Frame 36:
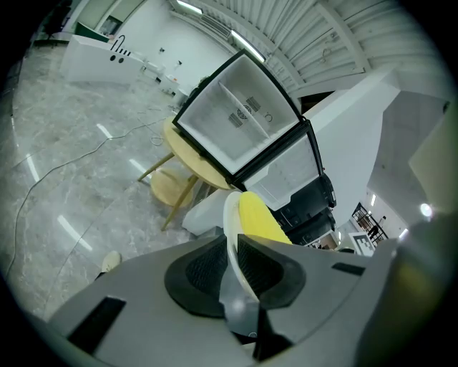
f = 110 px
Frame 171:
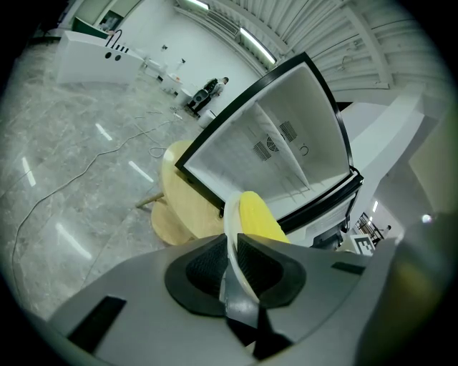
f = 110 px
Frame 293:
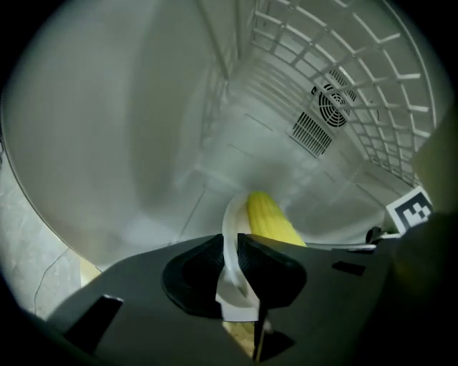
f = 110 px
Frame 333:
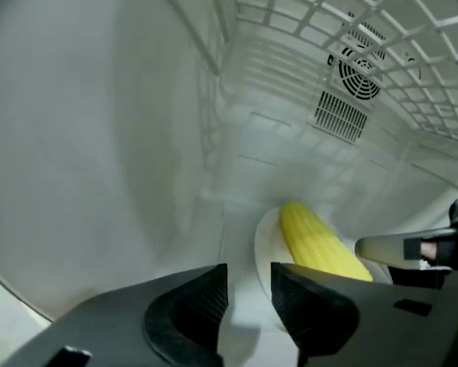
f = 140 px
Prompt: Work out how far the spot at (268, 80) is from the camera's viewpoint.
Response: 161 millimeters.

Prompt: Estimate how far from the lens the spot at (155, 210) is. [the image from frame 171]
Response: 585 millimeters.

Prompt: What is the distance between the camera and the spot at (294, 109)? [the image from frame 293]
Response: 149 millimeters.

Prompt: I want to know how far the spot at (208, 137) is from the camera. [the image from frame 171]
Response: 254 millimeters.

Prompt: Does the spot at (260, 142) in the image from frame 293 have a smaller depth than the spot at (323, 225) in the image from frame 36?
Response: Yes.

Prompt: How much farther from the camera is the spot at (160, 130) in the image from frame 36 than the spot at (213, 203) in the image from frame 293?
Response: 1297 millimeters.

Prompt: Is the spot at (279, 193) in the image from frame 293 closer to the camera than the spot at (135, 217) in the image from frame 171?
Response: Yes.

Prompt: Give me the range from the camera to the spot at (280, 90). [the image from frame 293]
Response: 137 millimeters.

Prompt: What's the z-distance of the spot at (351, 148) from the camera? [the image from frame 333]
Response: 179 millimeters.

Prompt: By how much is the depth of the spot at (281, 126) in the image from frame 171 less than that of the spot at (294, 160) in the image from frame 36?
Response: 90 millimeters.

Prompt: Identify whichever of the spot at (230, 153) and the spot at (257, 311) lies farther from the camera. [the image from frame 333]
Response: The spot at (230, 153).

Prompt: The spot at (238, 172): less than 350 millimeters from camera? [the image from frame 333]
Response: Yes.

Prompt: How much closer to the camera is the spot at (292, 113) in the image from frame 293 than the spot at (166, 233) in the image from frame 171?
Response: 409 millimeters.

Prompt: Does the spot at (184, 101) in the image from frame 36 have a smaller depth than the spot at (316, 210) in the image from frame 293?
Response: No.

